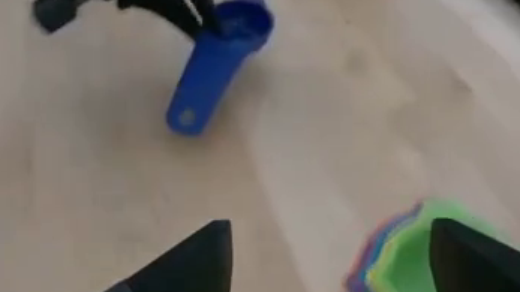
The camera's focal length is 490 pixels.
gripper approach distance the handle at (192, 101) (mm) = 226
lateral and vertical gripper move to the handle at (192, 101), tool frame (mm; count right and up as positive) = (-72, -26)
